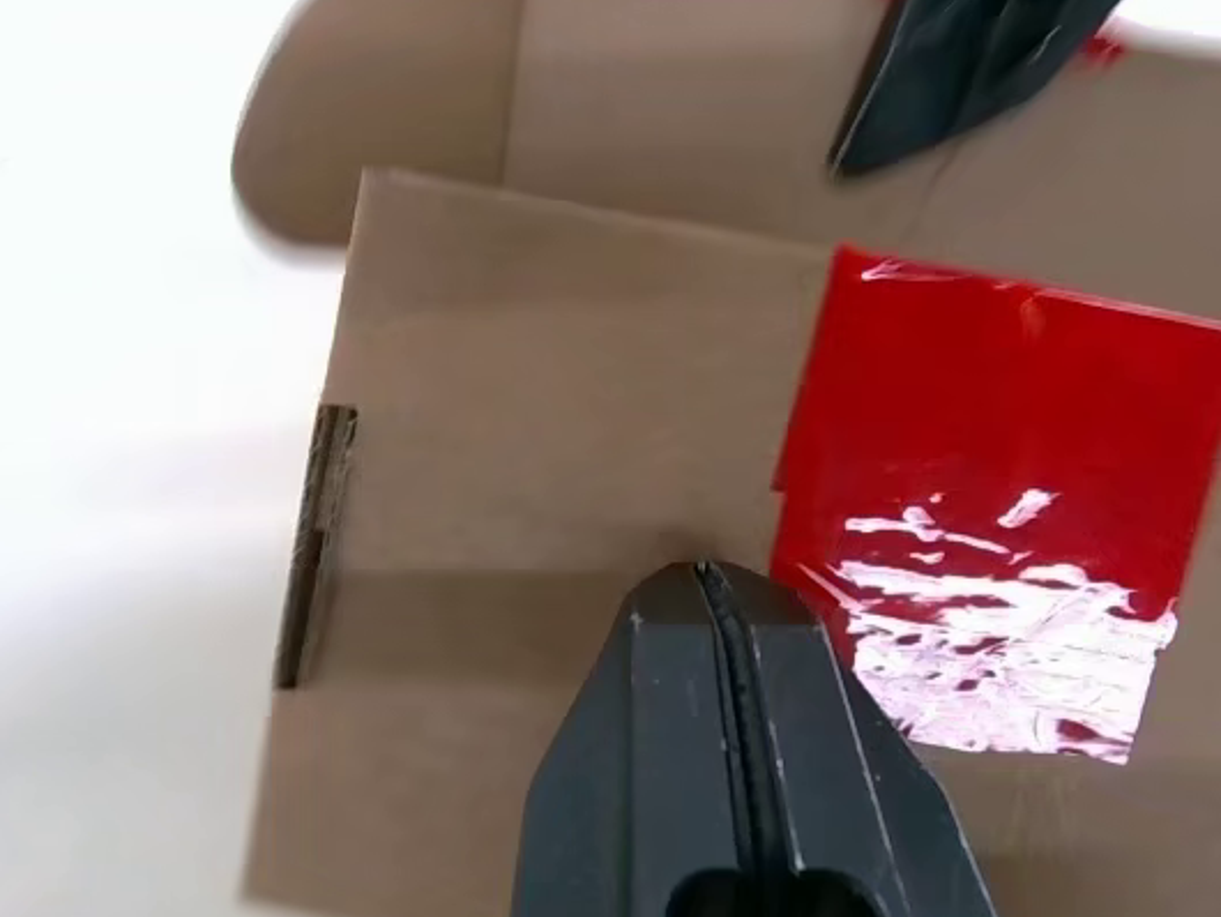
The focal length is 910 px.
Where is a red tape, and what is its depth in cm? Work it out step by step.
Position in the image: (996, 464)
Edges: (926, 739), (1043, 289)
Apparent size = sqrt((1043 - 926)^2 + (739 - 289)^2) = 465 px
Physical size: about 5.1 cm
Depth = focal length * physical size / apparent size = 910 * 5.1 / 465 = 10.0 cm
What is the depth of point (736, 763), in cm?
6.4
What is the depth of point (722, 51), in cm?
13.6
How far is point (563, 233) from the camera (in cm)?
10.2
